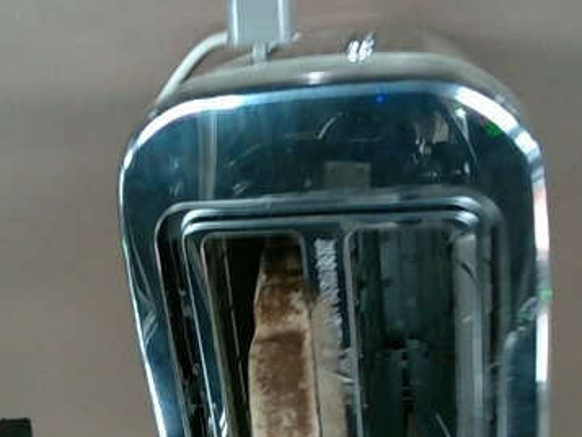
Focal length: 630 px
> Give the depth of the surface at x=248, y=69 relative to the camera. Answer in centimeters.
Depth: 21.6 cm.
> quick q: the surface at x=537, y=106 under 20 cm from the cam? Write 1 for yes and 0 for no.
0
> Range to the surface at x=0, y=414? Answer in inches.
Looks like 20.1 in.
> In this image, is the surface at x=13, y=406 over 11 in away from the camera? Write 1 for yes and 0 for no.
1
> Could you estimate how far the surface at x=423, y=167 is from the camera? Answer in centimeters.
20.5 cm.
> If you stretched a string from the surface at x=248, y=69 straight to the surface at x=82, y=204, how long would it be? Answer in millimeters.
~257 mm
